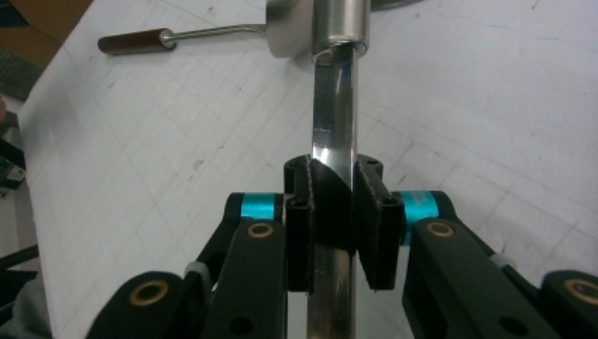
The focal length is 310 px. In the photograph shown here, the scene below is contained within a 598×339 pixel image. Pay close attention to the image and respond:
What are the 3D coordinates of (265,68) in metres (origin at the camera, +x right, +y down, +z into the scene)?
(-0.021, -0.063, 0.195)

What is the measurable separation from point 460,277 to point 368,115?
101 millimetres

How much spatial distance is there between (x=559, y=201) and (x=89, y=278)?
0.268 metres

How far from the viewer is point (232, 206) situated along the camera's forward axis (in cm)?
8.6

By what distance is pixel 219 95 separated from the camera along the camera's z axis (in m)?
0.210

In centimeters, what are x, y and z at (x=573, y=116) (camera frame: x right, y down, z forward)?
(9.3, -1.8, 10.4)

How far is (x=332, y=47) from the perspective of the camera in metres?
0.096

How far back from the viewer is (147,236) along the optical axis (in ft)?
0.647

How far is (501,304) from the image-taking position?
0.049 m

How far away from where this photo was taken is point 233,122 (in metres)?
0.193

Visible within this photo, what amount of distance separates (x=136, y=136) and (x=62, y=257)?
0.112 m

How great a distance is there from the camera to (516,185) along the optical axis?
0.344 feet

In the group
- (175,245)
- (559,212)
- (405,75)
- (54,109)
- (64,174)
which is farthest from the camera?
(54,109)

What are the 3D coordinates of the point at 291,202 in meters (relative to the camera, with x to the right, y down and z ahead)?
(-0.002, 0.009, 0.077)

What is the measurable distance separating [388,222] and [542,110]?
82mm

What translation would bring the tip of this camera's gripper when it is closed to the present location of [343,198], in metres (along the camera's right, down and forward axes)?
(0.004, 0.002, -0.021)

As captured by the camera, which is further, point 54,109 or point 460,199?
point 54,109

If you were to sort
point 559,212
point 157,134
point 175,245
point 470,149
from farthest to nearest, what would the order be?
point 157,134, point 175,245, point 470,149, point 559,212

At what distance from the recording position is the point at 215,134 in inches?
7.77

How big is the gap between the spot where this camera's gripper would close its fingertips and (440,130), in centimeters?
5.5

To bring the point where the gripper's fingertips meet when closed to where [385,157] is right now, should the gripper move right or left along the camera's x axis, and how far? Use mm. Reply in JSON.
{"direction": "right", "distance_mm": 29}

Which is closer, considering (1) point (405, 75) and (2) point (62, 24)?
(1) point (405, 75)

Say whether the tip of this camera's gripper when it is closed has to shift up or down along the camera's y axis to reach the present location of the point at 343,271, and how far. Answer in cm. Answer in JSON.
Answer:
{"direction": "down", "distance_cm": 2.3}

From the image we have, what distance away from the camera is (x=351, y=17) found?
0.309ft

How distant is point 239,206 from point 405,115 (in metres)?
0.088

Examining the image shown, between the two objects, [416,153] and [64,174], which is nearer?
[416,153]
